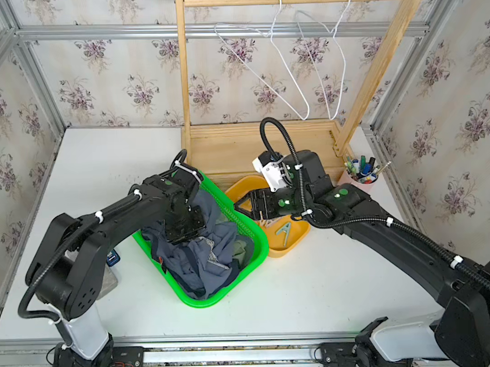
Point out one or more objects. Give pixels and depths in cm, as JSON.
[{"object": "teal plastic clothespin", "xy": [285, 228], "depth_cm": 95.4}, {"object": "green graphic tank top", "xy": [244, 245], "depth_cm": 88.0}]
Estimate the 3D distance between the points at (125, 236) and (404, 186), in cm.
99.3
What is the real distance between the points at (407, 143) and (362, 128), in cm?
17.1
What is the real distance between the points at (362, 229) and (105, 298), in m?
0.642
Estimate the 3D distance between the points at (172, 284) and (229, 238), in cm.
18.6
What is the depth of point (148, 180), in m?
0.668
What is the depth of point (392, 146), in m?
1.209
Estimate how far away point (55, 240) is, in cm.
47.7
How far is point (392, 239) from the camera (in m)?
0.506
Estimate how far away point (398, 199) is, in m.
1.063
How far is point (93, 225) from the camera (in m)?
0.501
